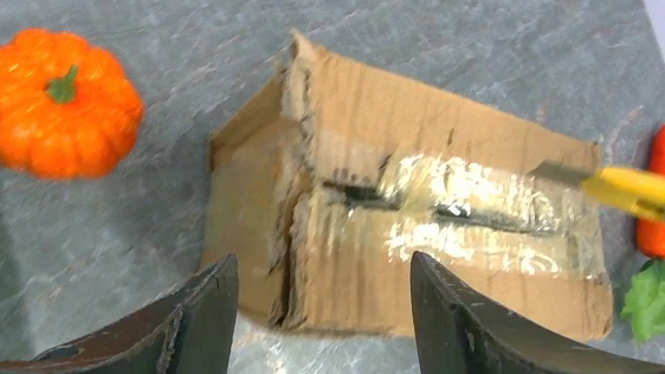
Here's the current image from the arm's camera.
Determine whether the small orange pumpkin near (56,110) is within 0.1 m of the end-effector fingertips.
No.
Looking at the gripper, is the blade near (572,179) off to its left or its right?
Right.
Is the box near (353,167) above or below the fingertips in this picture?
Above.
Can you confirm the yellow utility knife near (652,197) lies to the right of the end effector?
Yes.
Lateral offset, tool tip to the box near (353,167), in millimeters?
13 mm to the right.
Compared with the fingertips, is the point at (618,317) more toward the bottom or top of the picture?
Bottom.
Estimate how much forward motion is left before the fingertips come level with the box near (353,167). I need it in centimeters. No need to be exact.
Roughly 6 cm.
